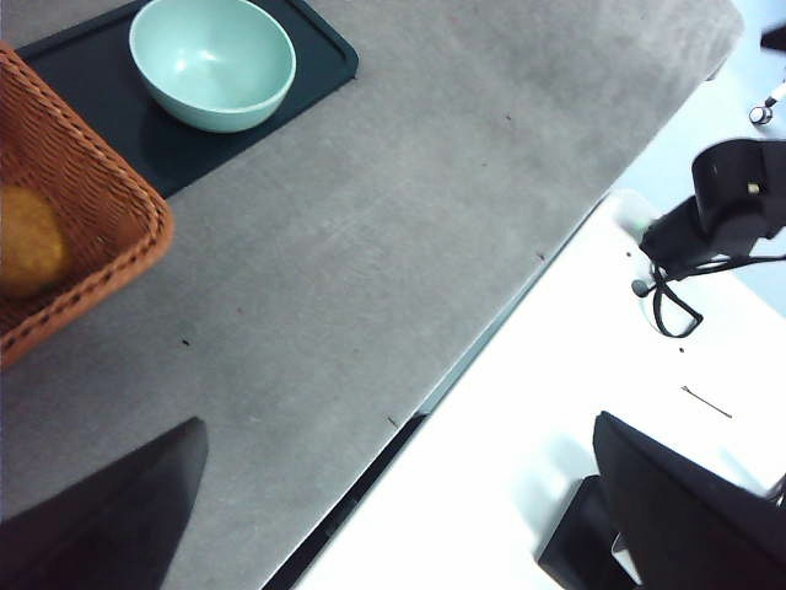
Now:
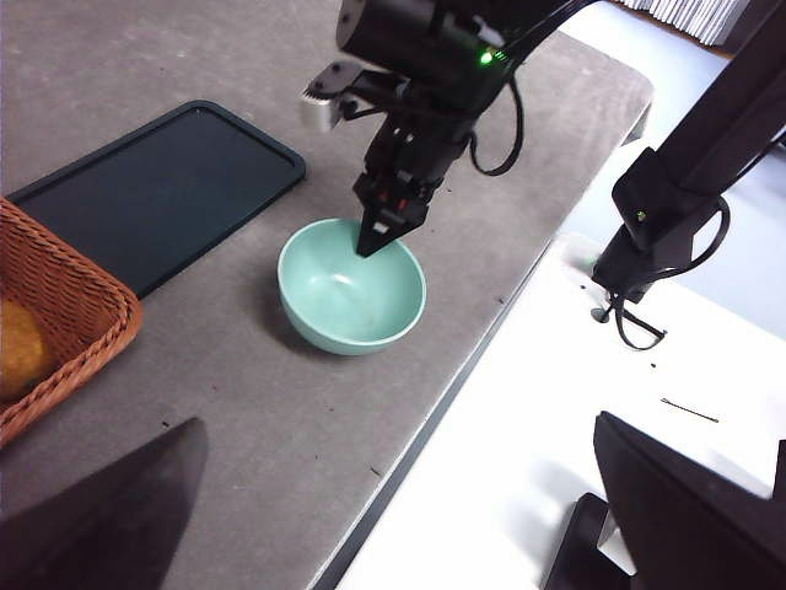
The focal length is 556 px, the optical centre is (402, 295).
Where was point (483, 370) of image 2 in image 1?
[513, 331]
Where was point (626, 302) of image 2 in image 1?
[671, 281]
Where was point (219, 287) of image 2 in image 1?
[251, 196]
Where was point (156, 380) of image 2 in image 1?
[179, 293]
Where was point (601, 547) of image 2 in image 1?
[613, 553]
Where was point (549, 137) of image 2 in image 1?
[625, 69]
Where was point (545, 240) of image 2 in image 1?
[600, 194]
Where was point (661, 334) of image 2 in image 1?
[698, 317]
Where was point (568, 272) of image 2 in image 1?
[615, 235]
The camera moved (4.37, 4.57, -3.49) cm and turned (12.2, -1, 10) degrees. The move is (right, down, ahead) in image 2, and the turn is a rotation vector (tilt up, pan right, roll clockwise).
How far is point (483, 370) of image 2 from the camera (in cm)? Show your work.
Match in image 1: (513, 331)
Lens distortion: small
With the camera's turn undone = (513, 331) rotated by (-12.2, 1, -10) degrees = (542, 431)
Parallax in y = 431 - 370 = 61 px
Pixels from centre = 431 - 295 = 136 px
Depth = (focal length * move down - pixels from centre * move ahead) / parallax = (556 * 4.57 - 136 * (-3.49)) / 61 = (2540.92 - (-474.64)) / 61 = 3015.56 / 61 = 49.4 cm
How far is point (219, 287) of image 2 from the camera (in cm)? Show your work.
Match in image 1: (251, 196)
Lens distortion: small
With the camera's turn undone = (251, 196) rotated by (-12.2, 1, -10) degrees = (258, 341)
Parallax in y = 341 - 287 = 54 px
Pixels from centre = 341 - 295 = 46 px
Depth = (focal length * move down - pixels from centre * move ahead) / parallax = (556 * 4.57 - 46 * (-3.49)) / 54 = (2540.92 - (-160.54)) / 54 = 2701.46 / 54 = 50.0 cm
